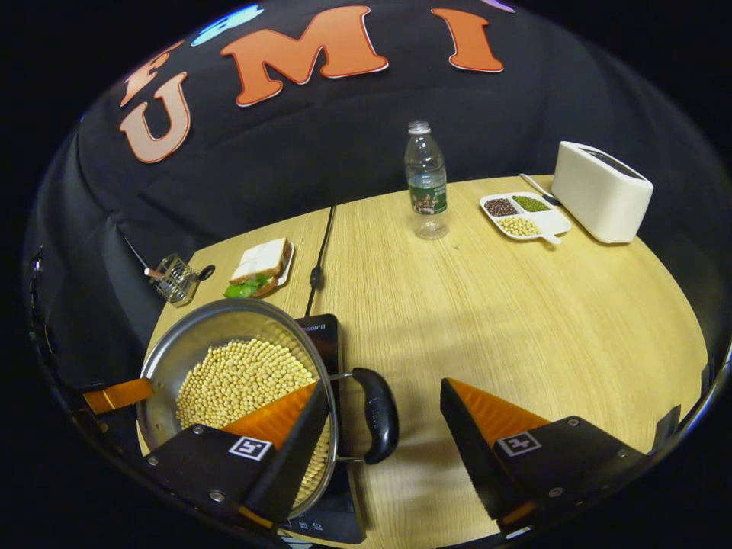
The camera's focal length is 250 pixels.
1. Please determine whether the spot at pixel [302, 412] is closer to the camera than the spot at pixel [232, 187]. (yes/no)
Yes
2. Please determine whether the spot at pixel [330, 158] is closer to the camera than the spot at pixel [467, 260]. (yes/no)
No
3. Please determine whether the spot at pixel [268, 329] is closer to the camera than the spot at pixel [321, 222]. (yes/no)
Yes
4. Tell me the distance between the camera and the spot at pixel [311, 161].
20.3 inches.
5. Give the 3D distance separating the spot at pixel [311, 161] and the spot at pixel [330, 158].
It comes to 1.8 inches.
